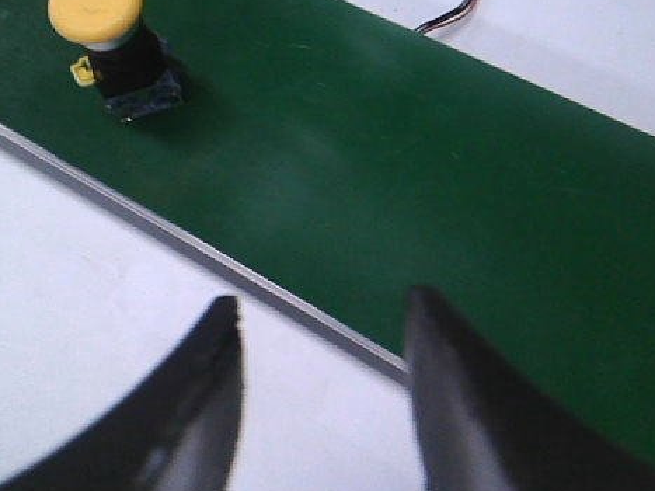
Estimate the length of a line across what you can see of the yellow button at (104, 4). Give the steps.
Physical span ≈ 3.7 cm
Edges: (48, 4), (142, 4)
Span in pixels = 142 − 48 = 94 px
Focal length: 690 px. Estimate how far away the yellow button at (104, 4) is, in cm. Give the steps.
Depth = focal length × physical span / span in pixels = 690 × 3.7 / 94 = 27.2 cm
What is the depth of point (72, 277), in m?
0.377
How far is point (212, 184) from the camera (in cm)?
32.1
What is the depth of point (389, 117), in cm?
33.1
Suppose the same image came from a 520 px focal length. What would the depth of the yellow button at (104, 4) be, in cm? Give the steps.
Depth = focal length × physical span / span in pixels = 520 × 3.7 / 94 = 20.5 cm
